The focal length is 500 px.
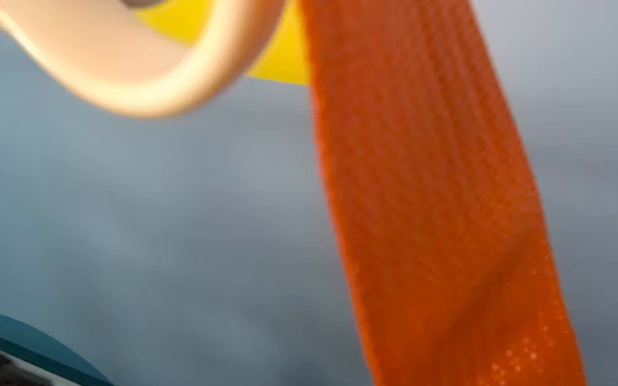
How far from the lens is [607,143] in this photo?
31.9cm

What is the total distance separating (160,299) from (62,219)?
0.143 metres

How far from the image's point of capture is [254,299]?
49.0 cm

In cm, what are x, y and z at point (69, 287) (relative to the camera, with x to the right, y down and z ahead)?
(-30.3, 11.3, 61.0)

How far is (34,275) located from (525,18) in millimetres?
613

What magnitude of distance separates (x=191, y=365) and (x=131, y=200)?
7.84 inches

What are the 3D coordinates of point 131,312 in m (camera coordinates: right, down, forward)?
(-0.213, 0.135, 0.578)

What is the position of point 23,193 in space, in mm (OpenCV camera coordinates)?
(-334, 2, 572)

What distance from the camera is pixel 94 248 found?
0.558 meters

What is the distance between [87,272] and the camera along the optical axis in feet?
1.909

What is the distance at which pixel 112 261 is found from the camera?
0.554 m

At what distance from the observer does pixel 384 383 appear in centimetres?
8.7

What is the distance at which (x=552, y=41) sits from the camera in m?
0.311

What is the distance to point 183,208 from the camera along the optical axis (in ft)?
1.573

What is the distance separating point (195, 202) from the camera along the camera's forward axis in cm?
47.1
